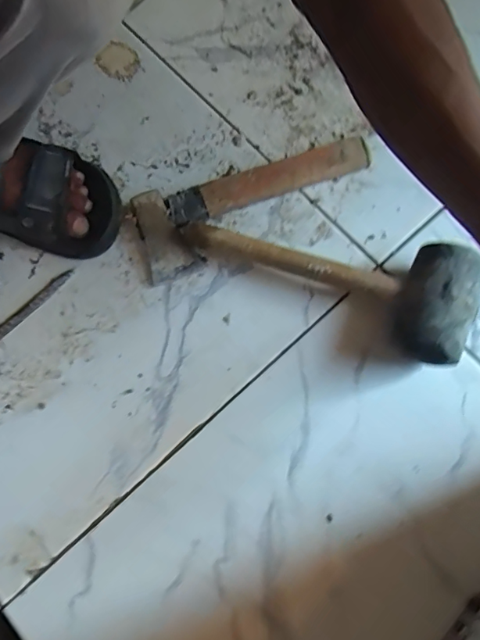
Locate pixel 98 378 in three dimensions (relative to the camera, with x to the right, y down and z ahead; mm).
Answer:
(-145, 60, 501)

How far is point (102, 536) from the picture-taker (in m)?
0.461

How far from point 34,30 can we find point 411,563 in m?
0.500

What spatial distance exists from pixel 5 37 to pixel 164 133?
13.76 inches

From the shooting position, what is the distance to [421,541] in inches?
18.00

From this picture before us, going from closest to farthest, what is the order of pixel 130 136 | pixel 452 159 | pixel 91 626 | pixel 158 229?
pixel 452 159, pixel 91 626, pixel 158 229, pixel 130 136

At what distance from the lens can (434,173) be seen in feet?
1.025

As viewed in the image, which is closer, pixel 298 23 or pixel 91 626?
pixel 91 626

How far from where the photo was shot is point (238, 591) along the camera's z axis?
17.62 inches

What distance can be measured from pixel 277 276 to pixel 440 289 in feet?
0.546

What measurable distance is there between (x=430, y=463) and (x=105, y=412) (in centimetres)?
32.5

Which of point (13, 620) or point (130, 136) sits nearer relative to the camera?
point (13, 620)

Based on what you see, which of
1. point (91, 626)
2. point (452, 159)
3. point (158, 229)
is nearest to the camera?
point (452, 159)

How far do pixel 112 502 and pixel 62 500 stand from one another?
0.163 ft

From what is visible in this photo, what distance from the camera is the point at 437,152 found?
298 mm

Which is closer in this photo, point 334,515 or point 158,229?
point 334,515

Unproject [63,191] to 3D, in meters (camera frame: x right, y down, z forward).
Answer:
(-0.188, -0.137, 0.518)

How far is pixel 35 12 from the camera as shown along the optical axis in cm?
22.6

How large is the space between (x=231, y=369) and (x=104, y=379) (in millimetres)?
131

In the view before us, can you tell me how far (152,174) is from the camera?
0.561m

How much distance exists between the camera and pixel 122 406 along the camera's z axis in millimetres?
493

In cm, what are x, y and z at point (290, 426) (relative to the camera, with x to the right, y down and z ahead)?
(5.0, 10.5, 48.0)

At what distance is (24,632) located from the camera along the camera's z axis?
440 millimetres
